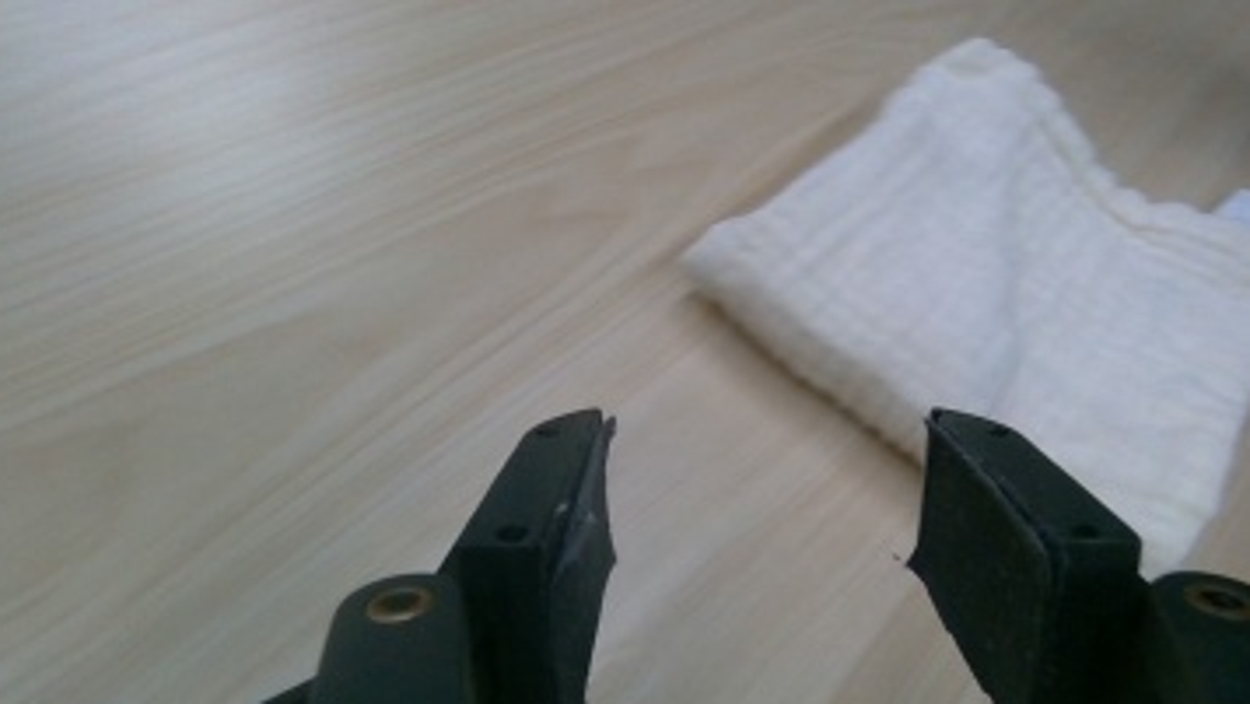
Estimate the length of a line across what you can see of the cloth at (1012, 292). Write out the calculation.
Physical size: about 14.9 cm
Edge pixels: (828, 157), (1231, 454)
Size in the image = sqrt((1231 - 828)^2 + (454 - 157)^2) = 501 px
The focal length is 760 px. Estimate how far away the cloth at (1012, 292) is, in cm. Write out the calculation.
Depth = focal length * physical size / size in the image = 760 * 14.9 / 501 = 22.6 cm
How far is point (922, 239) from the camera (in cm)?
21.3
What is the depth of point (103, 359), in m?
0.17
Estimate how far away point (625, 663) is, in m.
0.16
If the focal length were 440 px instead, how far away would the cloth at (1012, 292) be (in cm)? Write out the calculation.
Depth = focal length * physical size / size in the image = 440 * 14.9 / 501 = 13.1 cm
